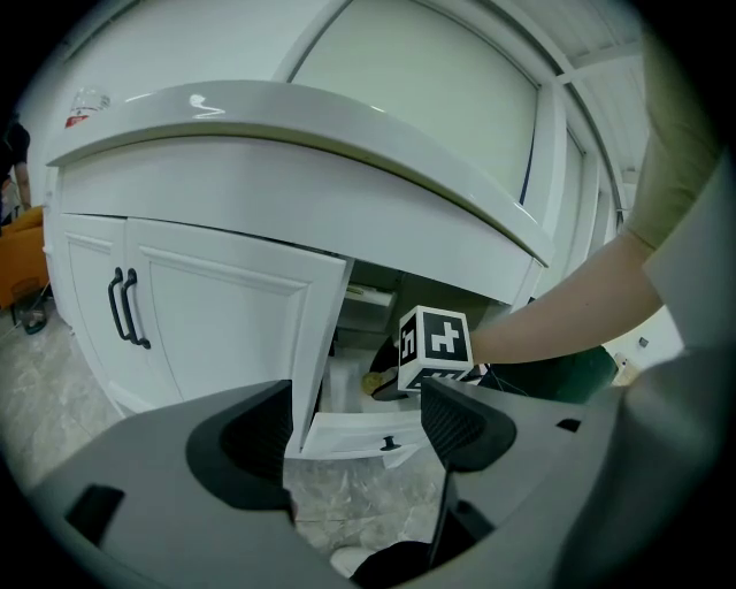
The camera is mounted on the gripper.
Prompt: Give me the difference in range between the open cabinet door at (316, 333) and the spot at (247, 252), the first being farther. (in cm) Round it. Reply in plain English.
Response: The open cabinet door at (316, 333) is farther by 5 cm.

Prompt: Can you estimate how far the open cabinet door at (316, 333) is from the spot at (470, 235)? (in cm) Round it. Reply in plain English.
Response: My estimate is 21 cm.

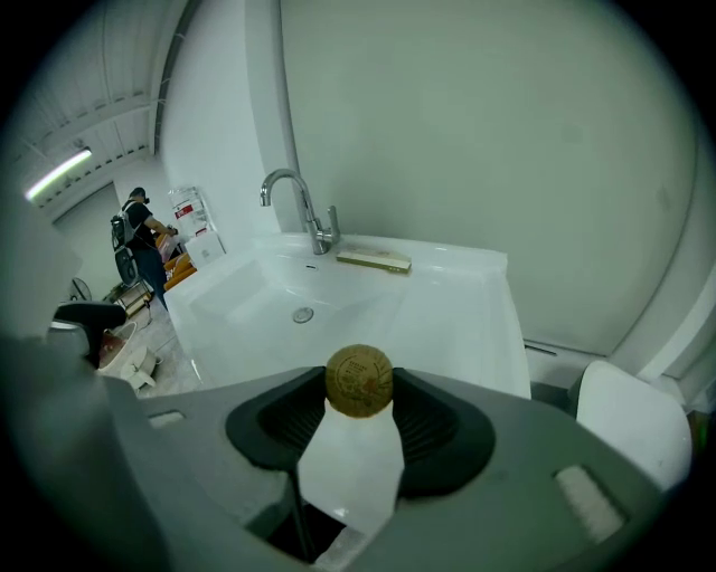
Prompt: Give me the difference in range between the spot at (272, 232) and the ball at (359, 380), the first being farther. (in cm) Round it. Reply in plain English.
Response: The spot at (272, 232) is farther by 60 cm.

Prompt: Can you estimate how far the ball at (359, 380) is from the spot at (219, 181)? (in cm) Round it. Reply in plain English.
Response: My estimate is 120 cm.

